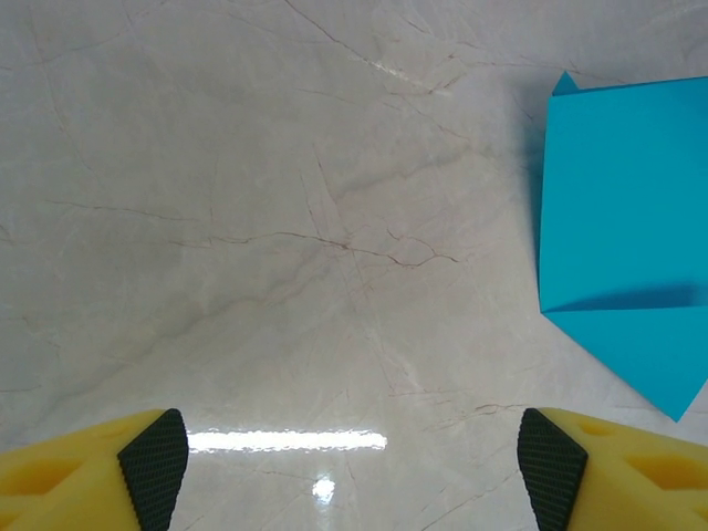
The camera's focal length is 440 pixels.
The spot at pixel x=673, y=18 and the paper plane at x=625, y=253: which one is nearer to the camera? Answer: Closer: the paper plane at x=625, y=253
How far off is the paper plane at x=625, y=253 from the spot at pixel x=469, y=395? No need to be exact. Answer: They're about 4 inches apart.
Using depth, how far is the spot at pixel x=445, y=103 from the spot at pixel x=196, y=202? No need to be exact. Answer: Around 4 inches.
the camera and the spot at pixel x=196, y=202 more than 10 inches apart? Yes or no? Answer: No.
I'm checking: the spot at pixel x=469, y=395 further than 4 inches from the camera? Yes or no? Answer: Yes.
